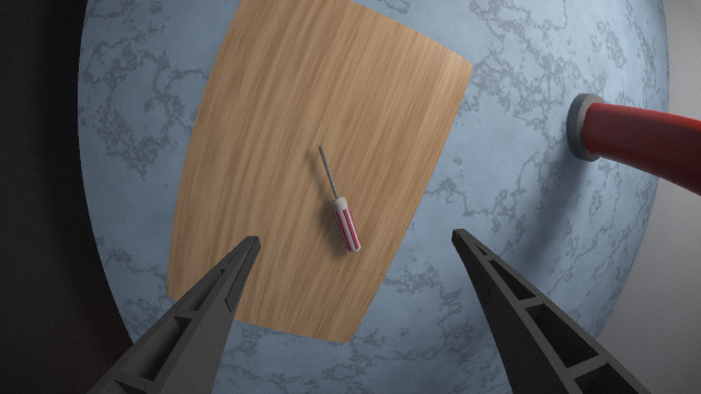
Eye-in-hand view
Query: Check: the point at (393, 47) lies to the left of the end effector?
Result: nope
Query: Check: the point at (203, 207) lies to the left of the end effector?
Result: yep
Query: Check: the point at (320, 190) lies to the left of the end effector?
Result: yep
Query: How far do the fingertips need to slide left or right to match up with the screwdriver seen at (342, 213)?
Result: 9 millimeters left
